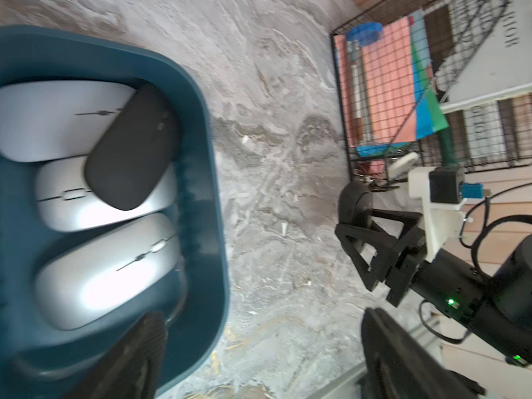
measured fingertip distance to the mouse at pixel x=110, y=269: 0.175 meters
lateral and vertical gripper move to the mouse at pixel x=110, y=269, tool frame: left 0.125 meters, then down 0.077 meters
